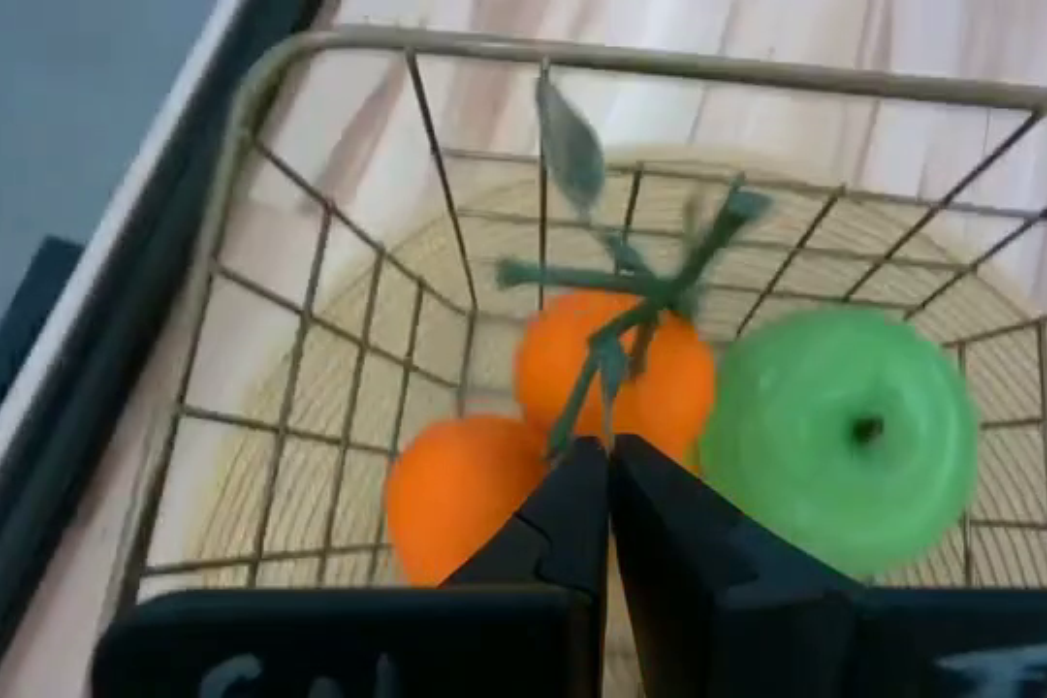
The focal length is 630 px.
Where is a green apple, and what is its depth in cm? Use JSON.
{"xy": [838, 444], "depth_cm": 17.0}
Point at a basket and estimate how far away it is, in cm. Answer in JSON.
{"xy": [390, 336], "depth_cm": 25.1}
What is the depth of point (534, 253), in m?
0.259
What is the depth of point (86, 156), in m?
1.259
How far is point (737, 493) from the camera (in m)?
0.178
